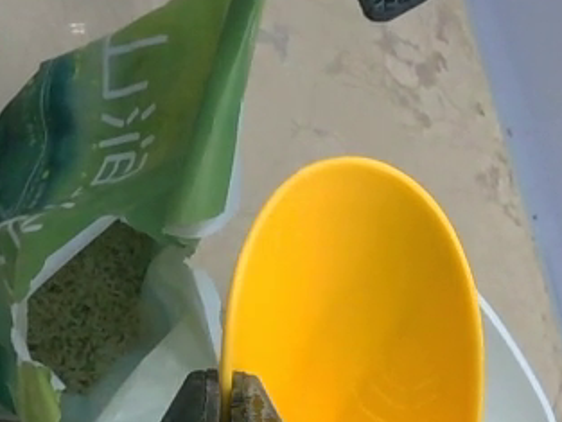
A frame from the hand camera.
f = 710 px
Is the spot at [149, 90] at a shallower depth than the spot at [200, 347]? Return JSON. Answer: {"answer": false}
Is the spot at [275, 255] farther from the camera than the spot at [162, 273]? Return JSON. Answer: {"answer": false}
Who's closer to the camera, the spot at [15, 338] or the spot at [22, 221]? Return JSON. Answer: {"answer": "spot at [15, 338]"}
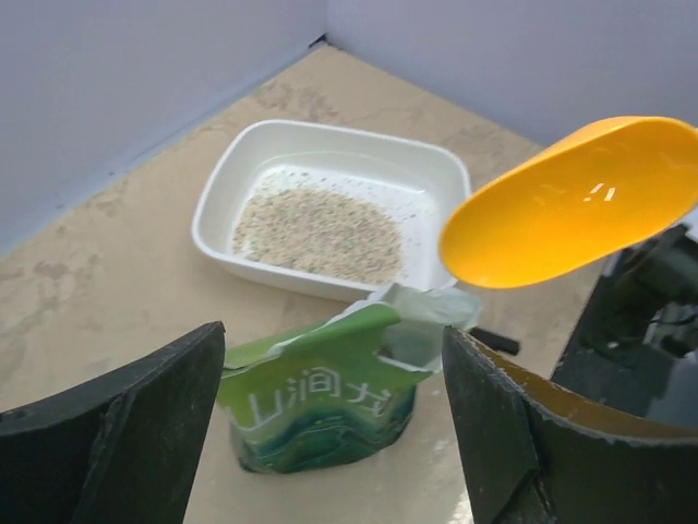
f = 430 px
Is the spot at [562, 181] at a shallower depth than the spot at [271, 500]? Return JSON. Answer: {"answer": true}
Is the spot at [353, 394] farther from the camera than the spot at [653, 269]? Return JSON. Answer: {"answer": false}
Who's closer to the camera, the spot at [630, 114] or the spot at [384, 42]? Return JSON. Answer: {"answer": "spot at [630, 114]"}
